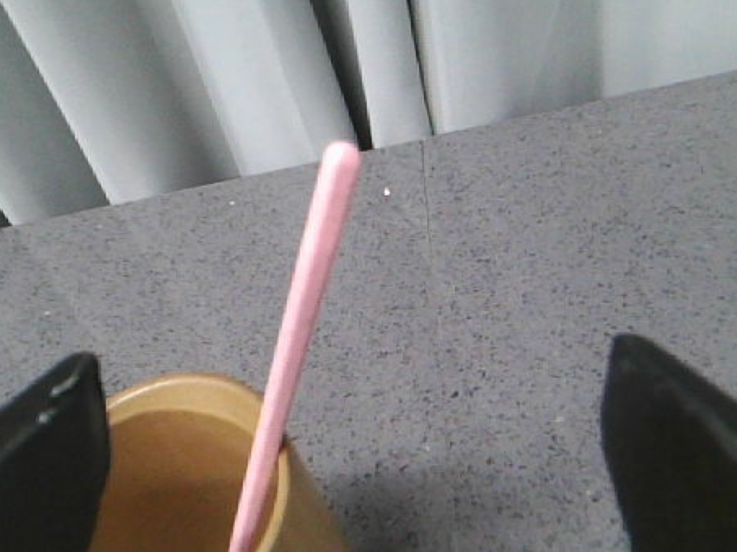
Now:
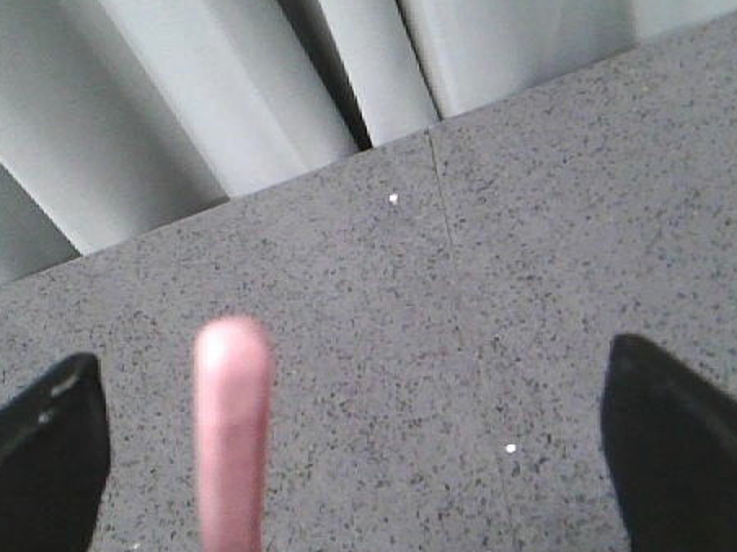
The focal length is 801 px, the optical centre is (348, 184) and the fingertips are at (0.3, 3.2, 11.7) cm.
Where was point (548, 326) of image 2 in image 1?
[496, 296]
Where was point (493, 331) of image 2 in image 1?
[452, 296]
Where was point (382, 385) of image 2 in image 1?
[359, 326]
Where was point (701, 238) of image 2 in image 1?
[622, 246]
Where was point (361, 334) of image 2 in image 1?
[346, 288]
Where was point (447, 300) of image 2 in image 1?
[419, 270]
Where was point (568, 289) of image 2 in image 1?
[515, 271]
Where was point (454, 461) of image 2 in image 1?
[408, 384]
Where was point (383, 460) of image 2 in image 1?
[354, 378]
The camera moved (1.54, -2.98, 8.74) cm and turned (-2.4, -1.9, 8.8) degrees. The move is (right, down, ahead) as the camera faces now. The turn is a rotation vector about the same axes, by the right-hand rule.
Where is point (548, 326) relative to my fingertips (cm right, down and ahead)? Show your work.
Match in image 1: (496, 296)
Lens distortion: small
Corrected for the turn = (496, 296) rotated by (2.4, 1.9, -8.8) degrees = (536, 237)
Disparity in y = 237 - 326 = -89 px
Pixels from centre = 237 - 184 = 53 px
Depth = (focal length · move down - pixels from centre · move ahead) / disparity = (801 · (-2.98) - 53 · 8.74) / (-89) = (-2386.98 - 463.22) / (-89) = -2850.2 / (-89) = 32.0 cm
Right of the camera = (x - centre x) · depth / focal length = (548 - 348) · 32.0 / 801 = 8.0 cm
Down from the camera = (y - centre y) · depth / focal length = (326 - 184) · 32.0 / 801 = 5.7 cm
From the fingertips = (right, down, depth) - fingertips = (8.0, 5.7, 32.0) - (0.3, 3.2, 11.7) = (7.7, 2.5, 20.3) cm
Is that point where the fingertips would close? no
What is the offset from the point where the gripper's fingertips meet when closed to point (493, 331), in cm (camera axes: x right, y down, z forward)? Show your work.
Match in image 1: (452, 296)
Lens distortion: small
Corrected for the turn = (452, 296) rotated by (2.4, 1.9, -8.8) degrees = (492, 243)
Disparity in y = 243 - 331 = -88 px
Pixels from centre = 243 - 184 = 59 px
Depth = (focal length · move down - pixels from centre · move ahead) / disparity = (801 · (-2.98) - 59 · 8.74) / (-88) = (-2386.98 - 515.66) / (-88) = -2902.64 / (-88) = 33.0 cm
Right of the camera = (x - centre x) · depth / focal length = (493 - 348) · 33.0 / 801 = 6.0 cm
Down from the camera = (y - centre y) · depth / focal length = (331 - 184) · 33.0 / 801 = 6.1 cm
From the fingertips = (right, down, depth) - fingertips = (6.0, 6.1, 33.0) - (0.3, 3.2, 11.7) = (5.7, 2.9, 21.3) cm
Is that point where the fingertips would close? no
